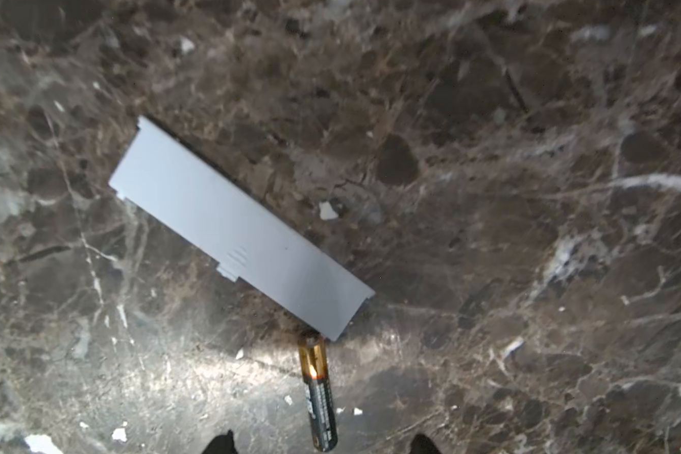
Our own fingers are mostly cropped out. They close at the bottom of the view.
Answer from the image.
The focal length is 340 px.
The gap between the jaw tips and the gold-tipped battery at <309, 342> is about 1.7 inches.
